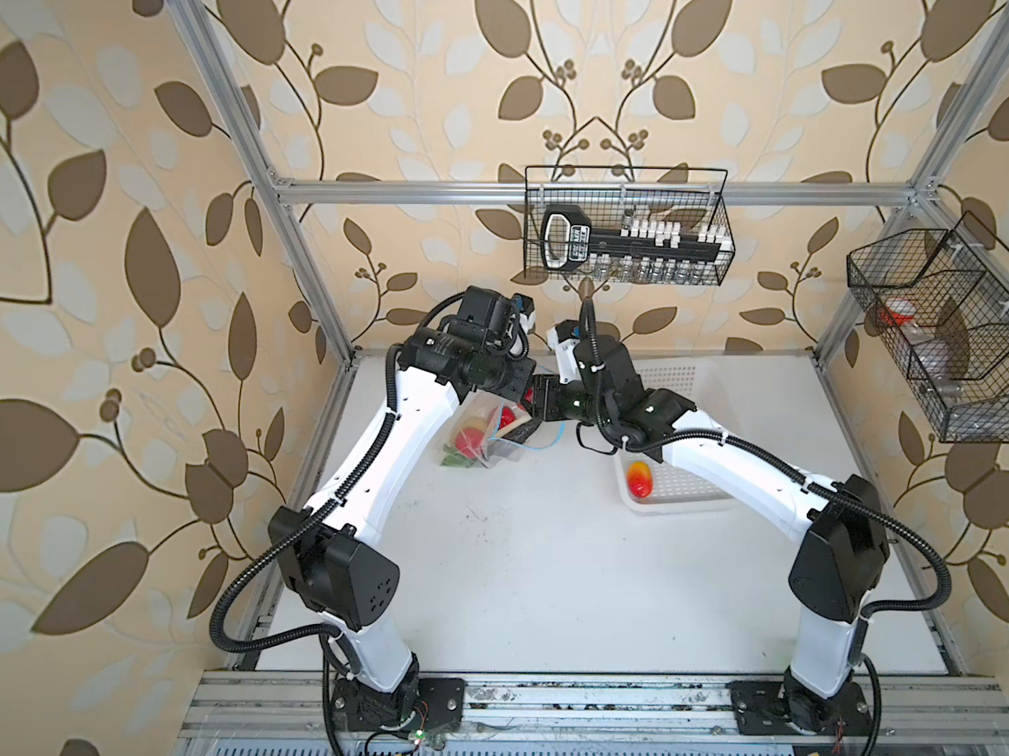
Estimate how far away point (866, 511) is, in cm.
45.2
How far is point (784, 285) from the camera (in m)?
1.107
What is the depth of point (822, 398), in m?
1.142
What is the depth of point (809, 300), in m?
1.131
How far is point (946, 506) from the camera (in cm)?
88.0
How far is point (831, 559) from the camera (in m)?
0.454
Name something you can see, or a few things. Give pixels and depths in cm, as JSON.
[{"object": "side wire basket", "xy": [949, 315], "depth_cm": 82.0}, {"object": "red white item in basket", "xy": [900, 311], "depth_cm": 81.8}, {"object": "black tool in basket", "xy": [641, 251], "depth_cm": 84.4}]
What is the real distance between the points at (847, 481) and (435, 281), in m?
0.890
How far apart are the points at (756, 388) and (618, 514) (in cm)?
54.4
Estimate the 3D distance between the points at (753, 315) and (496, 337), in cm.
78.3
